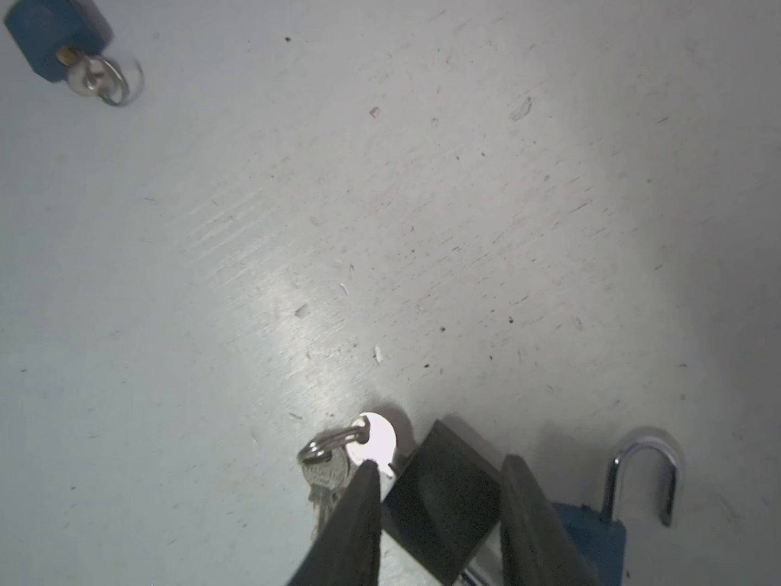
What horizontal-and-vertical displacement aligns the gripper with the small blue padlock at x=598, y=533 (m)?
Slide 0.046 meters to the right and 0.013 meters down.
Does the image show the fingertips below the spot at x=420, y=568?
No.
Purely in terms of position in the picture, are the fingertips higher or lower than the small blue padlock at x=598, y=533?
In the picture, the fingertips appear higher than the small blue padlock at x=598, y=533.
